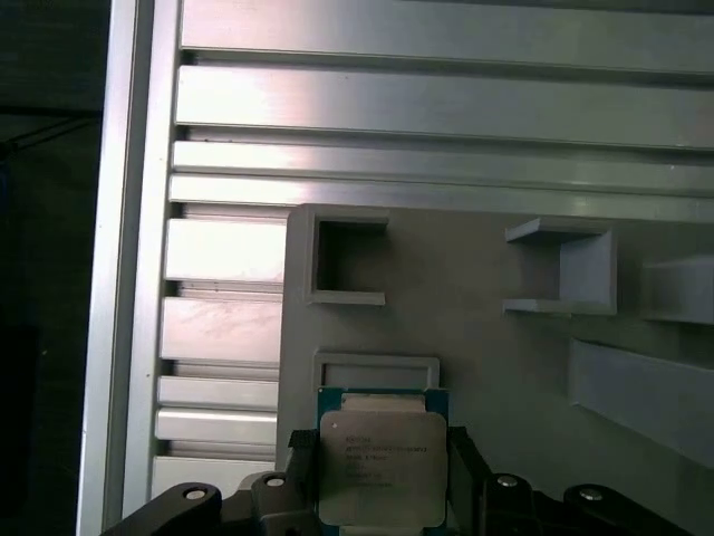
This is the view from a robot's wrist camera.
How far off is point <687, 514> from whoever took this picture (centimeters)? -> Roughly 21.3 centimeters.
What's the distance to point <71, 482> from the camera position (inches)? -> 41.4 inches or so.
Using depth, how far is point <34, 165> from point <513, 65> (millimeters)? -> Around 1239 millimeters.
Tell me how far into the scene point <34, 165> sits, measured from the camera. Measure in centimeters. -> Its depth is about 108.7 centimeters.
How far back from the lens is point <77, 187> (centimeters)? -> Around 108.6 centimeters.
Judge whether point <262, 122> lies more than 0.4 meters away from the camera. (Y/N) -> N
